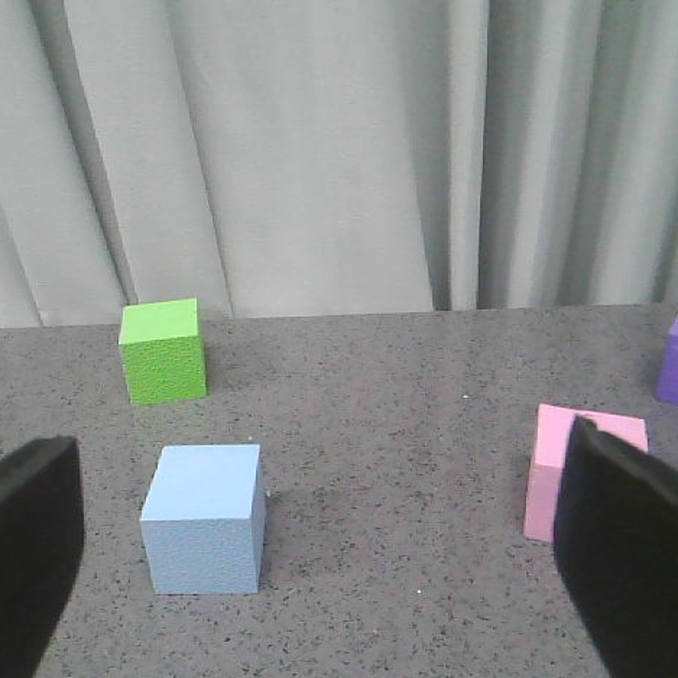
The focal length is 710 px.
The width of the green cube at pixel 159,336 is 6.0 cm.
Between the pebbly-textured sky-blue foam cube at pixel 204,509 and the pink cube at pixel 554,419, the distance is 22.0 cm.
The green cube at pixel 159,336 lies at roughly 54.9 cm from the camera.
